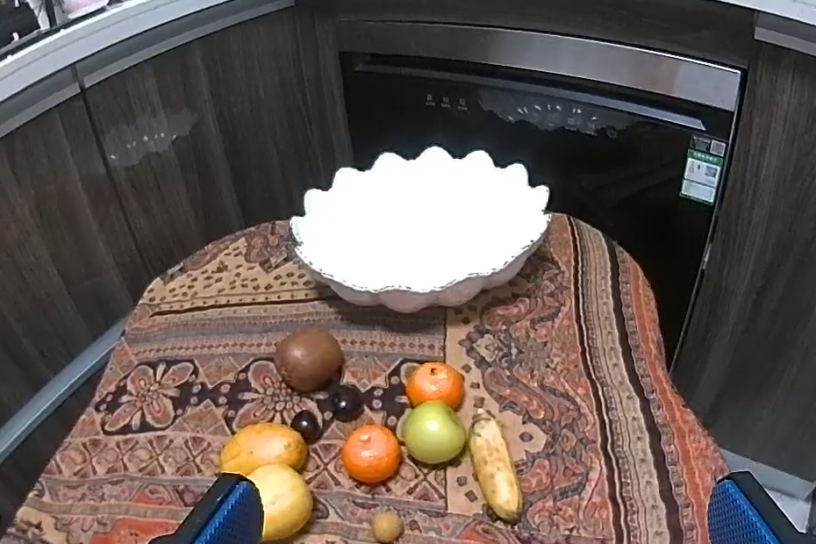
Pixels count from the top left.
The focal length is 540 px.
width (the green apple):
4.5 cm
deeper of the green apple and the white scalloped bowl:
the white scalloped bowl
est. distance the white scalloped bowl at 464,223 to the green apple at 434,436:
32.1 cm
